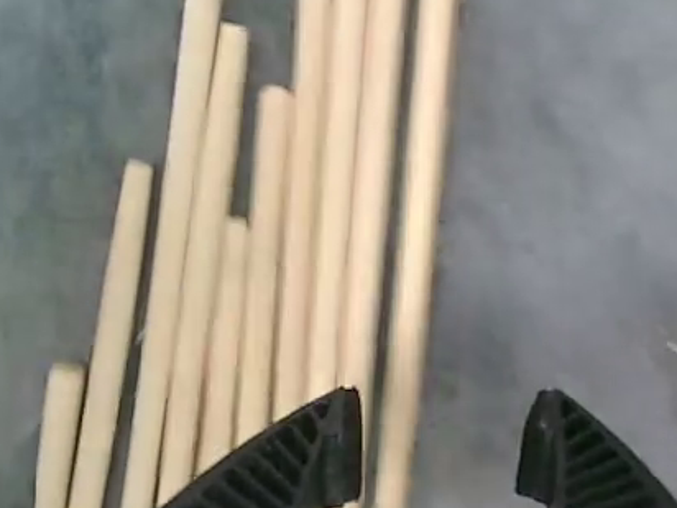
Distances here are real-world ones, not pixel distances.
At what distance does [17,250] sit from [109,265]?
0.053 feet

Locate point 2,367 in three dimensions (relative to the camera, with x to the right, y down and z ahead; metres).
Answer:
(-0.060, 0.021, 0.141)

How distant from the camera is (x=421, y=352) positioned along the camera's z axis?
0.451 ft

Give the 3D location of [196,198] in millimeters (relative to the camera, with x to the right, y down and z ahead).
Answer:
(-24, -9, 131)

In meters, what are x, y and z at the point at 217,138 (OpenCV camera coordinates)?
(-0.020, -0.019, 0.129)

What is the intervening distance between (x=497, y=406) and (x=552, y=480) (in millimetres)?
39

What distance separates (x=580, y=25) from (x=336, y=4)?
0.042m

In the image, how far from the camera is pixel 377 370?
13.9 cm

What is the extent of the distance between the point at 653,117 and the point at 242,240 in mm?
76

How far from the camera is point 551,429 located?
10.8 centimetres

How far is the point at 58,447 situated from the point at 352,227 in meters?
0.068

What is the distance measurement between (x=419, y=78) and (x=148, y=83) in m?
0.046

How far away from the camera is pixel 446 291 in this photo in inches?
5.35

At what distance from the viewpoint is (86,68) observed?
13.1cm

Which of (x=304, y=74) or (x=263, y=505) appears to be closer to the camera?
(x=263, y=505)

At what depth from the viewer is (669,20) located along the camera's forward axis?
12.6 centimetres

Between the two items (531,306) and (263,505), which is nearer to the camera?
(263,505)

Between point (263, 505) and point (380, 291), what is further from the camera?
point (380, 291)

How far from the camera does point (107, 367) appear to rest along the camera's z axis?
0.137 meters

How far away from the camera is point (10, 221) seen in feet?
0.447

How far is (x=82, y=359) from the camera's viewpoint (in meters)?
0.140
